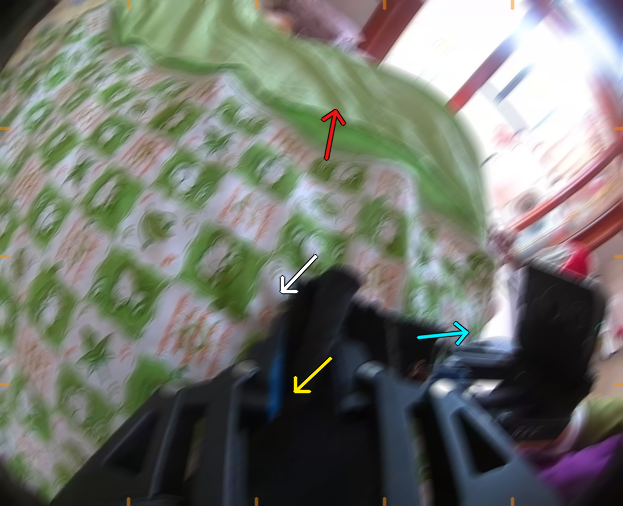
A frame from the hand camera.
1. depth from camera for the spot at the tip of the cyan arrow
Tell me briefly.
I'd say 0.178 m.
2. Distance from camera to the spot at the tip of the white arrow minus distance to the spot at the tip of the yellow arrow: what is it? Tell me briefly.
Something like 0.048 m.
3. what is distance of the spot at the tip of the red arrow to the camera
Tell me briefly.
I'd say 0.240 m.
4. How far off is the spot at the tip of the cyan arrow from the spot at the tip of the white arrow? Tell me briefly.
That's roughly 0.173 m.
